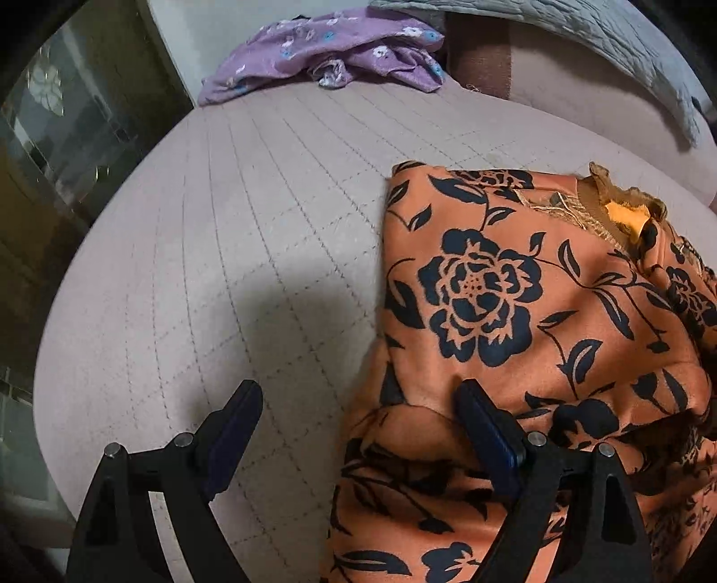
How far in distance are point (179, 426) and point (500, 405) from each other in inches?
6.76

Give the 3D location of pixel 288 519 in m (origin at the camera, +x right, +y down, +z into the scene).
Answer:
(-0.033, 0.102, 0.099)

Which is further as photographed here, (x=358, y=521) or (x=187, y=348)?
(x=187, y=348)

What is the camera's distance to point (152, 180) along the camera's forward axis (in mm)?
278

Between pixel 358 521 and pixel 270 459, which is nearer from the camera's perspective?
pixel 358 521

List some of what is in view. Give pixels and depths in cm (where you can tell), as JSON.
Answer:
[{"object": "pink quilted bed", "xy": [224, 224], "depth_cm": 19.6}, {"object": "crumpled purple floral garment", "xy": [332, 58]}, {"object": "dark cabinet", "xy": [67, 135]}]

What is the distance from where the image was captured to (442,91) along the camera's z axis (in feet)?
0.956

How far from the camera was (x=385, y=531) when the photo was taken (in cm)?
7.8

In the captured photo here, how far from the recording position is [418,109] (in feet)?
0.846

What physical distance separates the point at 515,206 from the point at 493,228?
3.3cm

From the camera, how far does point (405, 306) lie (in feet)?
0.428

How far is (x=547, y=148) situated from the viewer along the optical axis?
0.708 feet

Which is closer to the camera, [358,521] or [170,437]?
[358,521]

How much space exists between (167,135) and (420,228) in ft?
1.765

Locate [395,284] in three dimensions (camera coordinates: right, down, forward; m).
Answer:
(0.019, -0.011, 0.138)

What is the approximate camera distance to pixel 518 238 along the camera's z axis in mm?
142

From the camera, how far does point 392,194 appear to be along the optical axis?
165mm

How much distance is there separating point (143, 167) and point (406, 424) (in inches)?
20.86
